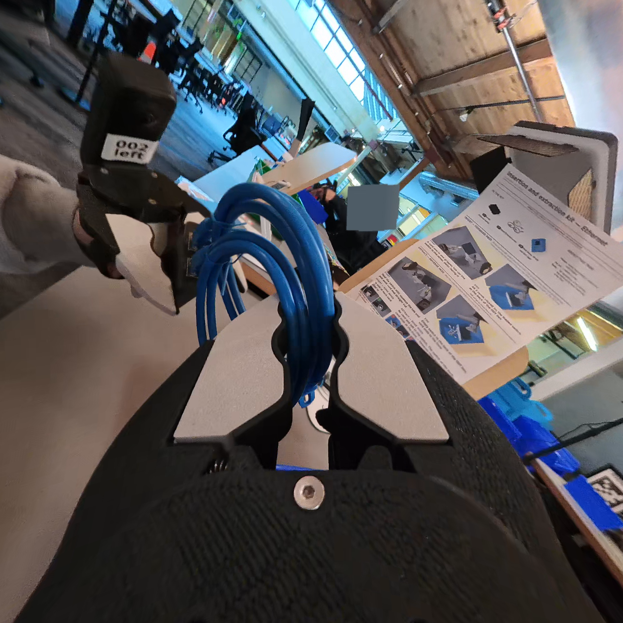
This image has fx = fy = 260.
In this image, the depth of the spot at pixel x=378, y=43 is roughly 180 inches.
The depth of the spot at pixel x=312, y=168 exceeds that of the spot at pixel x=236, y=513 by 21 inches.
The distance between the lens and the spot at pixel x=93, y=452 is 10 inches.
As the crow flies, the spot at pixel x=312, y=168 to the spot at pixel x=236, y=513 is 25 inches.
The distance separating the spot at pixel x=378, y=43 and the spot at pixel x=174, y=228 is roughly 254 inches.
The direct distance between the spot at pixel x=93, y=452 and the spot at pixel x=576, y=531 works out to 71 inches.
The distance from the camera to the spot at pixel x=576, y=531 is 44 inches.
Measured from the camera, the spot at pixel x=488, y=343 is 19 inches away.
